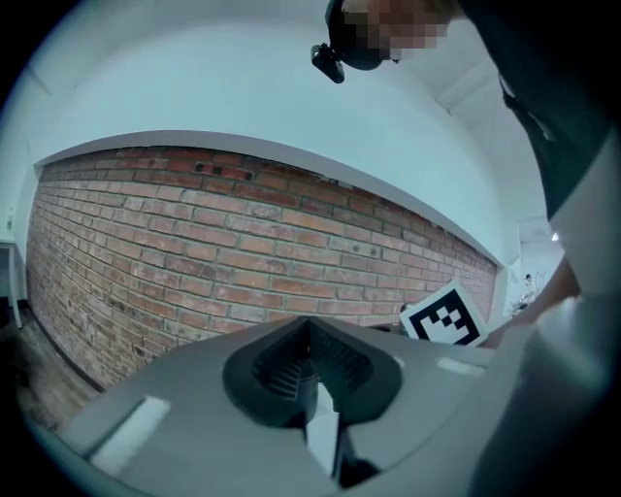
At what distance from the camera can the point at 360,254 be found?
1.698ft

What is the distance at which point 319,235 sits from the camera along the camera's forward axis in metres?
0.484

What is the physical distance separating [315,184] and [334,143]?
15.6cm

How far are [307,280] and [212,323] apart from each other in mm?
330

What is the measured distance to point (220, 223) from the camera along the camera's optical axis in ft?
1.335

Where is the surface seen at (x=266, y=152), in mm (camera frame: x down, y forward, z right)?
(-262, 362, -117)

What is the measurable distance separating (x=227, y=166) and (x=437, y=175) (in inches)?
33.38

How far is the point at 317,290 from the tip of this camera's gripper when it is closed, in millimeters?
370

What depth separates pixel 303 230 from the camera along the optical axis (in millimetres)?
471

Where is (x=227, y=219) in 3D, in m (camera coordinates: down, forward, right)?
(-0.081, 0.413, -0.247)

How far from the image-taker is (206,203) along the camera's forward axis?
398 mm

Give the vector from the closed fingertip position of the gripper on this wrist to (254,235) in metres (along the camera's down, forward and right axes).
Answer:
(-0.087, 0.322, -0.171)

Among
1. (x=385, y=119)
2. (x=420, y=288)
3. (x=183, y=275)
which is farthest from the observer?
(x=420, y=288)

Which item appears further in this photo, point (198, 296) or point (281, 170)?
point (281, 170)

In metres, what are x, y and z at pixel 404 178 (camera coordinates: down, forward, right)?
(-0.238, 0.430, 0.333)

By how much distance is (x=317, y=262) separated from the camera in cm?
47.5

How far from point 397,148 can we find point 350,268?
0.483 meters

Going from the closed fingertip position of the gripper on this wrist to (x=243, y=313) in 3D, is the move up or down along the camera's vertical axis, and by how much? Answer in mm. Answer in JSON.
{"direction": "down", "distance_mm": 150}

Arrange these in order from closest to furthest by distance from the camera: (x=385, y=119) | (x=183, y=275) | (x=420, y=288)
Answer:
(x=183, y=275) → (x=385, y=119) → (x=420, y=288)

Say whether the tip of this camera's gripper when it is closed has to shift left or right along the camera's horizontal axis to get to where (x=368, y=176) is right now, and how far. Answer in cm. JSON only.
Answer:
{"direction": "right", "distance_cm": 16.9}

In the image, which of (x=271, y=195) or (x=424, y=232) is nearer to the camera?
(x=271, y=195)

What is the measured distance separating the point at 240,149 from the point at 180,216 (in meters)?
0.279

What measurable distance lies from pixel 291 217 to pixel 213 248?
258 millimetres

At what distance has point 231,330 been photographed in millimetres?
388

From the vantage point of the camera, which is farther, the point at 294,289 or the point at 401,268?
the point at 401,268

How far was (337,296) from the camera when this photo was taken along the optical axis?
48.3 cm

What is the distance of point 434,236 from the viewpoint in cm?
65.2
